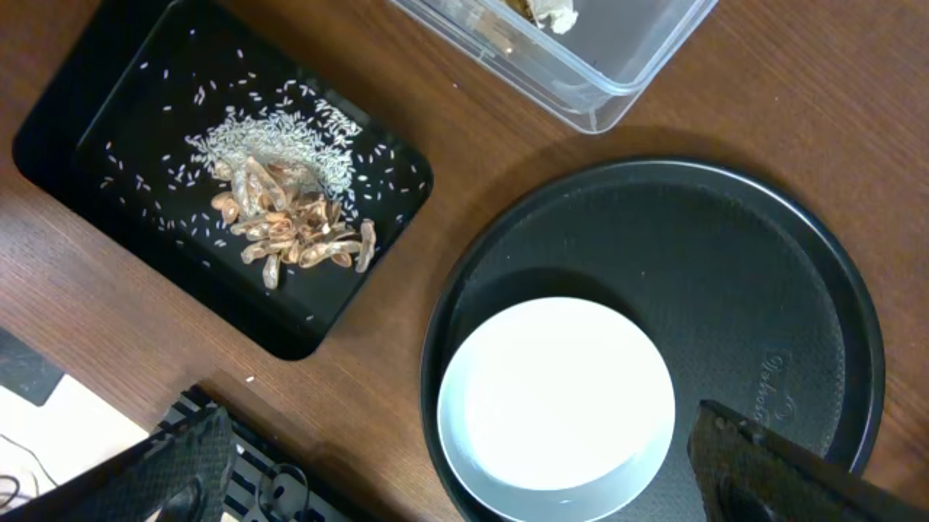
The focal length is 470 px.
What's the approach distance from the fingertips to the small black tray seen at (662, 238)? roughly 28.0 centimeters
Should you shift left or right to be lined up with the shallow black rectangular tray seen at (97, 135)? left
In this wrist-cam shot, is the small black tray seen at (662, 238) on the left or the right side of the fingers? right
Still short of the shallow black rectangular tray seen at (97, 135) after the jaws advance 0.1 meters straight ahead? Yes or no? yes
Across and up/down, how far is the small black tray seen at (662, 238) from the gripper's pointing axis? 15.8 centimeters right / 7.8 centimeters down
